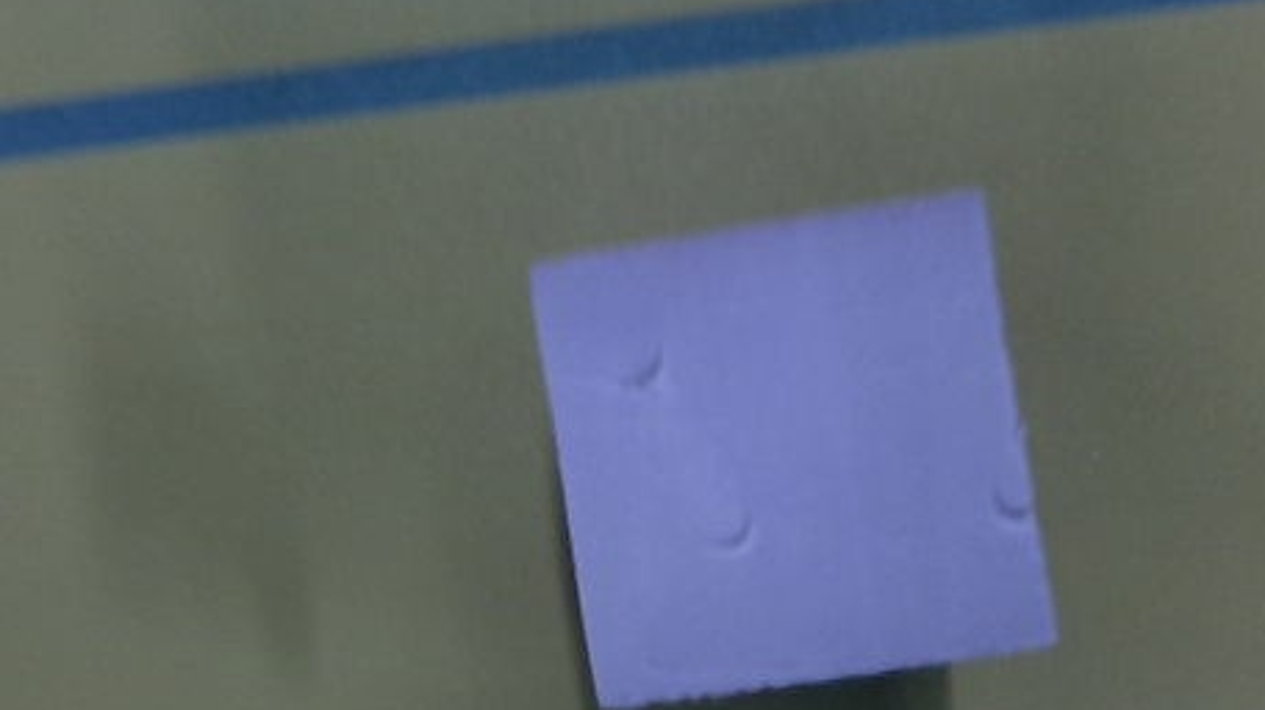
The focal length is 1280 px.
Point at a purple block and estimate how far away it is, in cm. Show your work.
Pixel: (786, 400)
Edges: (756, 226), (828, 678)
Apparent size = √((828 - 756)² + (678 - 226)²) = 458 px
Actual size ≈ 6.4 cm
Distance from the camera = focal length × actual size / apparent size = 1280 × 6.4 / 458 = 17.9 cm
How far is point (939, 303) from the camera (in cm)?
18.0
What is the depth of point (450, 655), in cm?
24.1
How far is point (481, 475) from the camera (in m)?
0.242
